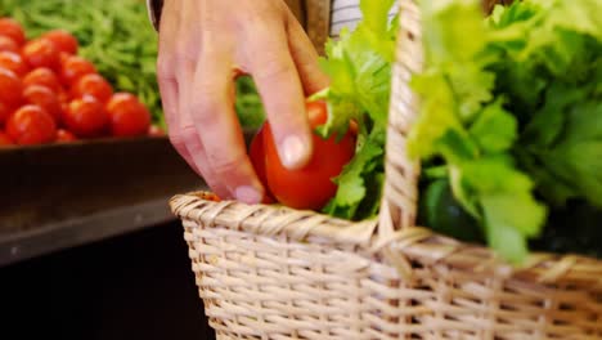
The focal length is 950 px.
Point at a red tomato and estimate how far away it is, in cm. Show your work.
Location: (317, 169)
Opposite edges: (283, 204), (326, 106)
Apparent span = √((326 − 283)² + (204 − 106)²) = 107 px
Actual span ≈ 6.8 cm
Distance = focal length × actual span ÷ apparent span = 950 × 6.8 ÷ 107 = 60.4 cm
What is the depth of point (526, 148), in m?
0.502
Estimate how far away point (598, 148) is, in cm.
48.5
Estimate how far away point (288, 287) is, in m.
0.566
